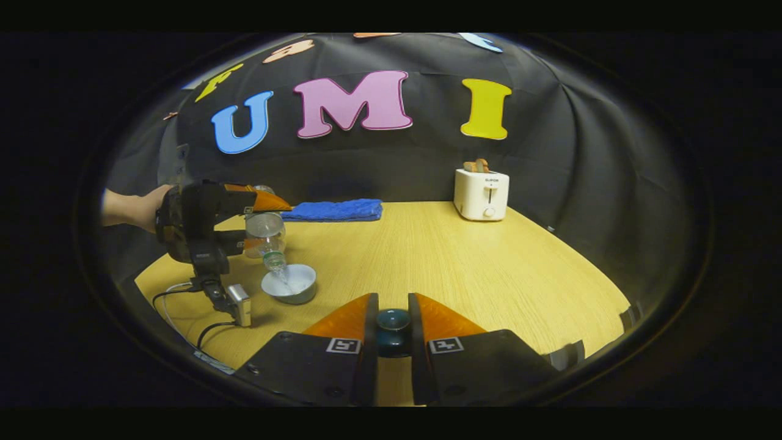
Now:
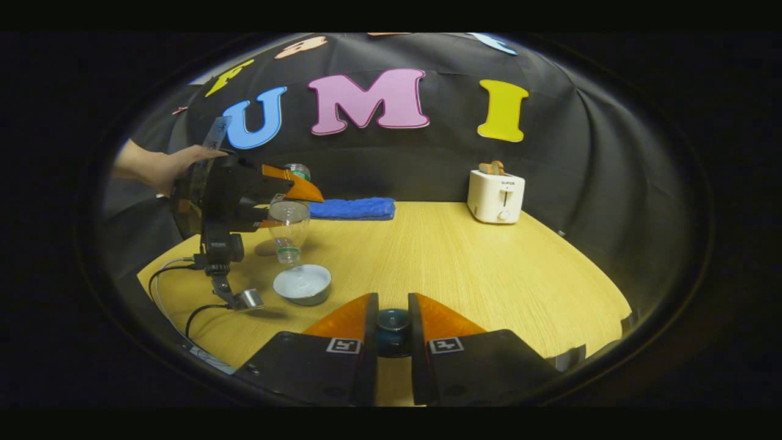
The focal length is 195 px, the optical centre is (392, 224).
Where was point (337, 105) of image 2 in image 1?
[322, 108]
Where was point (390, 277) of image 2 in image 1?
[376, 276]
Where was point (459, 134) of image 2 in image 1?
[443, 133]
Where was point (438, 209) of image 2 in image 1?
[424, 209]
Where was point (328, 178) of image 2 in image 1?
[316, 181]
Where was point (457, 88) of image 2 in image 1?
[440, 88]
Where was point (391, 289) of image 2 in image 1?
[376, 287]
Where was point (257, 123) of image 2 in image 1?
[245, 128]
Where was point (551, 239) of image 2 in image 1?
[540, 235]
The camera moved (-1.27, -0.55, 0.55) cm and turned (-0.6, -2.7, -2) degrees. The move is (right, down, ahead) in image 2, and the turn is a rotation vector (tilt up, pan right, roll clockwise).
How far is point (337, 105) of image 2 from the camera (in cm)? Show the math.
Match in image 1: (322, 108)
Lens distortion: too large to triangulate
Depth ~ 52.1 cm
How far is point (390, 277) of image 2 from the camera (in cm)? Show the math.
Match in image 1: (376, 276)
Lens distortion: too large to triangulate
Depth ~ 32.5 cm
